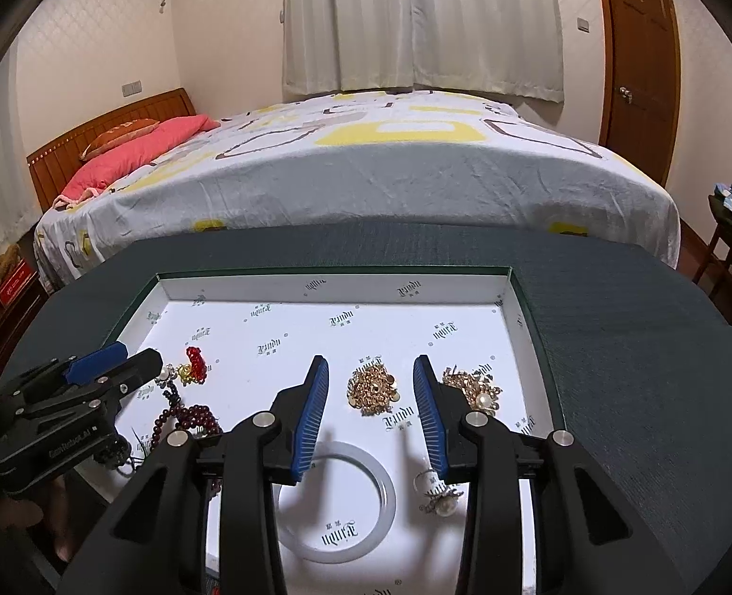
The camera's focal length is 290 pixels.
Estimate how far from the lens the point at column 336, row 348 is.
202 mm.
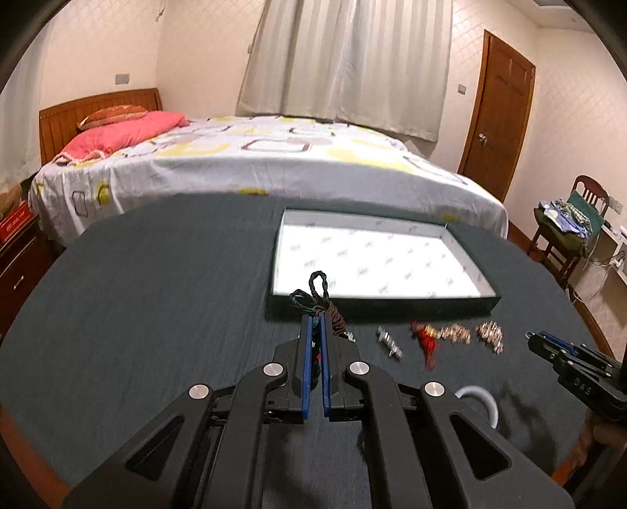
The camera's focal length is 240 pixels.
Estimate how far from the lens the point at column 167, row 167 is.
552 mm.
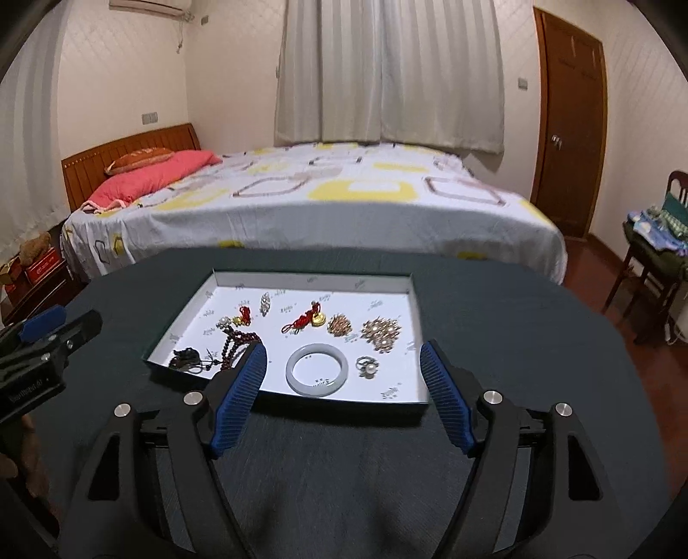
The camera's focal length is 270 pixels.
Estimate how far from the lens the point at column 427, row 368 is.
106 mm.
